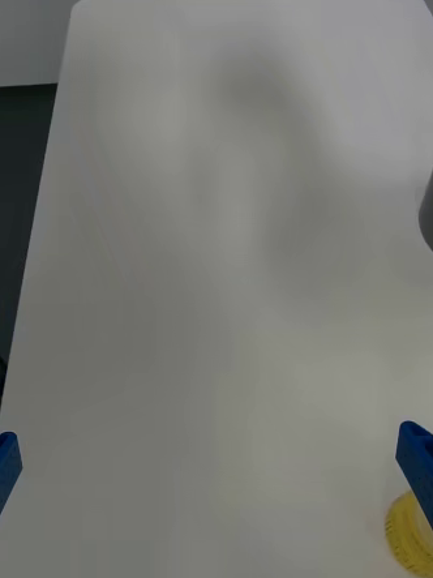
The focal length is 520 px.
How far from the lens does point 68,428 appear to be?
0.448m

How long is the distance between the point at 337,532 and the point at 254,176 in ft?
1.341

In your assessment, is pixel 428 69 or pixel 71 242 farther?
pixel 428 69

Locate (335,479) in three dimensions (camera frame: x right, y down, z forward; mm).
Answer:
(101, 162, 434)

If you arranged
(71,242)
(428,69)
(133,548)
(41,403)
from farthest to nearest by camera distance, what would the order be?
1. (428,69)
2. (71,242)
3. (41,403)
4. (133,548)

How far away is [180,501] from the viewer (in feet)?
1.372

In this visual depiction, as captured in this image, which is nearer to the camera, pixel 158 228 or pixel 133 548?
pixel 133 548

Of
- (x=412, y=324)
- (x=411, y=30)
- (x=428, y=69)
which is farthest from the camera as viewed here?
(x=411, y=30)

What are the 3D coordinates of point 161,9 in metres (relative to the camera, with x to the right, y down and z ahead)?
(-0.093, -0.469, 0.860)

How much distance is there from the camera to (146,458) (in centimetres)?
43.7

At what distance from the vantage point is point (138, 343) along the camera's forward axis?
500mm

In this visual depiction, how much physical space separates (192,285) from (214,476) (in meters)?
0.198

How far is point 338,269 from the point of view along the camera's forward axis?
0.561 meters

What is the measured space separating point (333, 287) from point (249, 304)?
0.303ft

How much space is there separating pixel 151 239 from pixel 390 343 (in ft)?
0.904

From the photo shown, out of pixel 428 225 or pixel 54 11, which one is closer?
pixel 428 225

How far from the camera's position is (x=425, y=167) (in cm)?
65.3

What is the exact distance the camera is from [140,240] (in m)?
0.572

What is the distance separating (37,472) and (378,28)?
82.7cm

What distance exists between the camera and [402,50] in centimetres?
80.4

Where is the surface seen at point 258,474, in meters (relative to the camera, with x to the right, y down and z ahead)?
(0.036, 0.157, 0.434)

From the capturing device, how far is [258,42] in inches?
31.95

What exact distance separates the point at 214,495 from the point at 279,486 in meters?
0.055
